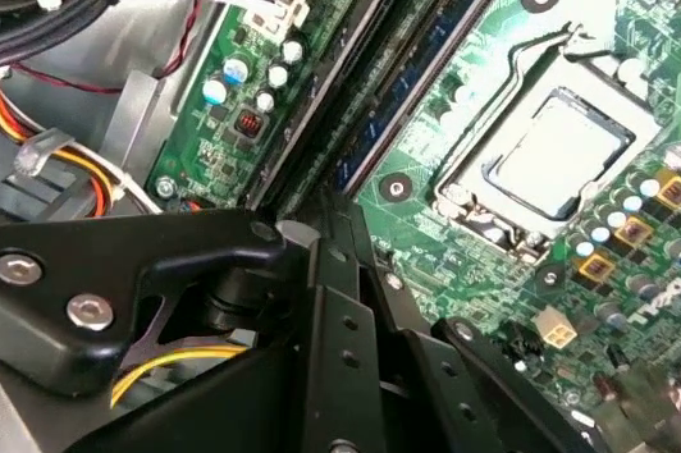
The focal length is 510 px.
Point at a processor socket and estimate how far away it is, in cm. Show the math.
Position in the image: (562, 127)
Edge pixels: (492, 243), (607, 58)
Size in pixels = √((607 − 492)² + (243 − 58)²) = 218 px
True size ≈ 7.1 cm
Depth = focal length × true size ÷ size in pixels = 510 × 7.1 ÷ 218 = 16.6 cm
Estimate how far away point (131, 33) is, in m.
0.176
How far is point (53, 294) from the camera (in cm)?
7.4
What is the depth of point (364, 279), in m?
0.131
